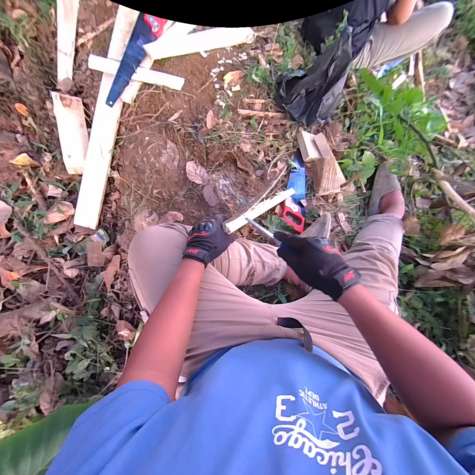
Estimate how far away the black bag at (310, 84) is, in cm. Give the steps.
Edges: (275, 99), (351, 42)
Real size ~ 36.3 cm
Apparent size = sqrt((351 - 275)**2 + (99 - 42)**2) = 95 px
Focal length ~ 210 px
Depth = focal length * real size / apparent size = 210 * 36.3 / 95 = 80.2 cm
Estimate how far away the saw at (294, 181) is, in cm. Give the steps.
Edges: (298, 152), (293, 229)
Real size ~ 30.6 cm
Apparent size = sqrt((298 - 293)**2 + (229 - 152)**2) = 77 px
Depth = focal length * real size / apparent size = 210 * 30.6 / 77 = 83.5 cm
